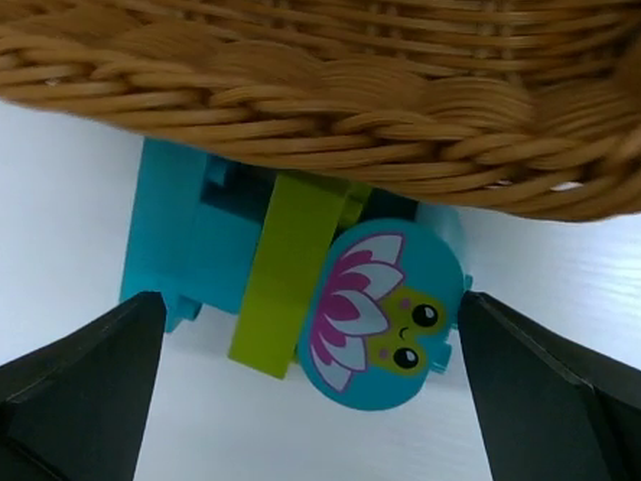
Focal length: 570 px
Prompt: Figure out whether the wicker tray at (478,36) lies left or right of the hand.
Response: right

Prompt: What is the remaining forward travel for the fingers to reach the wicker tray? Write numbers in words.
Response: fifty-one millimetres

